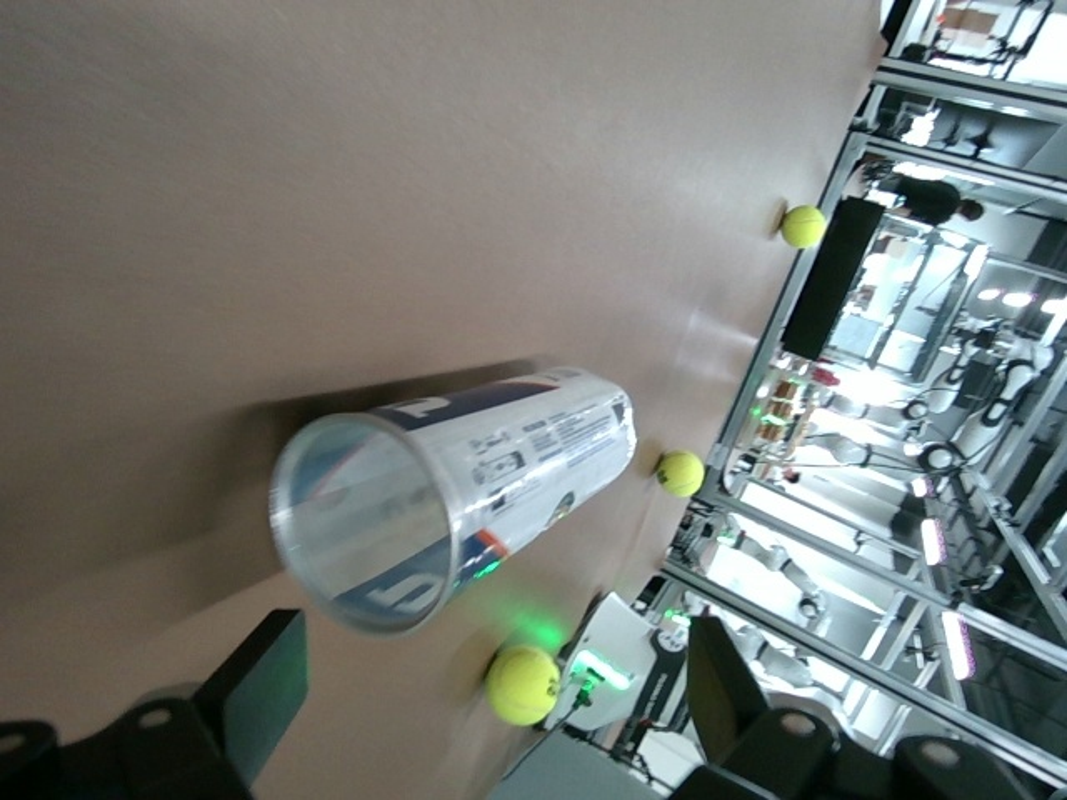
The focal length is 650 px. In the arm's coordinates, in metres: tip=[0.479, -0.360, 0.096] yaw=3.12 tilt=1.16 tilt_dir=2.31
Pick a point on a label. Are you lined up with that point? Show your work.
Label: at (551, 442)
Where the gripper would land, going straight down: (223, 481)
Offset right in the picture ≈ 0.096 m
Offset up in the picture ≈ -0.042 m (measured parallel to the ground, though from here the point appears above the landing spot)
Picture right, in the arm's axes = (cos(yaw), sin(yaw)) = (cos(3.12), sin(3.12)) = (-1.000, 0.022)
Picture up, in the arm's axes = (-sin(yaw), cos(yaw)) = (-0.022, -1.000)
Move = offset right × picture right + offset up × picture up = 0.096 × (-1.000, 0.022) + (-0.042) × (-0.022, -1.000) = (-0.095, 0.044) m
Target = tip + move = (0.479, -0.360) + (-0.095, 0.044) = (0.384, -0.316) m
Distance to move = √((-0.095)² + 0.044²) = 0.105 m
Lined up (within 0.02 m)? 0.105 ≥ 0.02, so no
